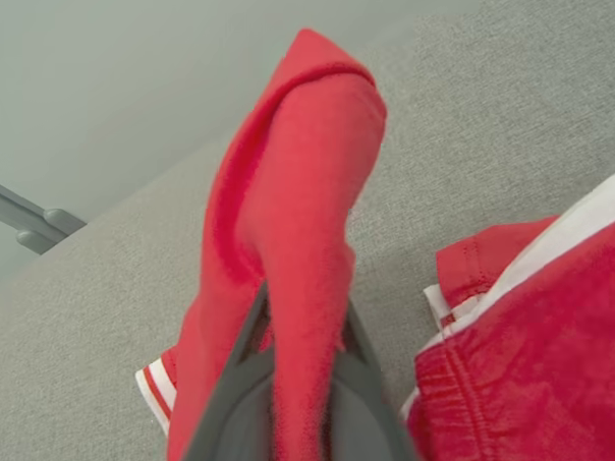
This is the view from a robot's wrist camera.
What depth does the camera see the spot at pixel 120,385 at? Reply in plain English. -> The estimated depth of the spot at pixel 120,385 from the camera is 26.3 cm.
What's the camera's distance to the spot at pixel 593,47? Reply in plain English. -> The distance from the camera to the spot at pixel 593,47 is 22.2 cm.
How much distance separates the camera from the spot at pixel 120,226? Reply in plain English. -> The distance from the camera to the spot at pixel 120,226 is 32.9 cm.
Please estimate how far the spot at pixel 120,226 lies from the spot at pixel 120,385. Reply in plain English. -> The spot at pixel 120,226 and the spot at pixel 120,385 sit about 11.0 cm from each other.
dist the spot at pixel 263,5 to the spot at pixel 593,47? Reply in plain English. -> The actual distance between the spot at pixel 263,5 and the spot at pixel 593,47 is close to 42.3 cm.
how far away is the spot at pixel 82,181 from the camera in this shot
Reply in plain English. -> Measured from the camera, the spot at pixel 82,181 is 70.1 cm away.
